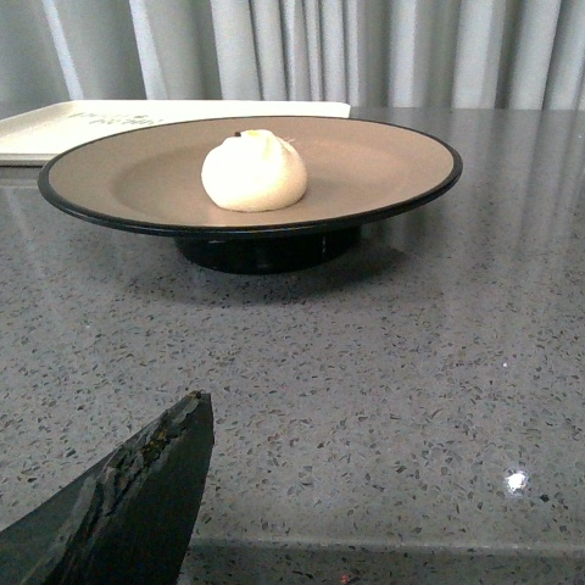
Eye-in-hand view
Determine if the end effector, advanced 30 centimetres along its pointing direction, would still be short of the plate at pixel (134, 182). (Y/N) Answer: N
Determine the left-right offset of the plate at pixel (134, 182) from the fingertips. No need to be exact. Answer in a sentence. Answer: The arm's lateral step to align the jaws with the plate at pixel (134, 182) is 14 centimetres to the left.
